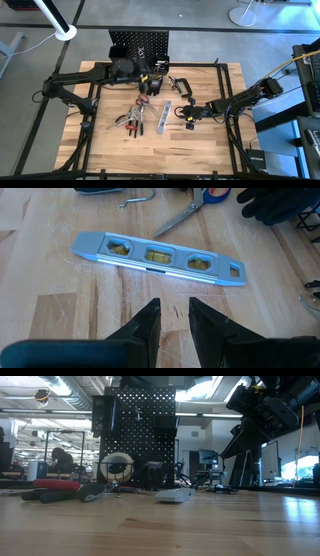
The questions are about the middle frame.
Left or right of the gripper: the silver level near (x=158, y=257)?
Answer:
From what I can see, left.
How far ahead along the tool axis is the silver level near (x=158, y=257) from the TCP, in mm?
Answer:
Approximately 112mm.
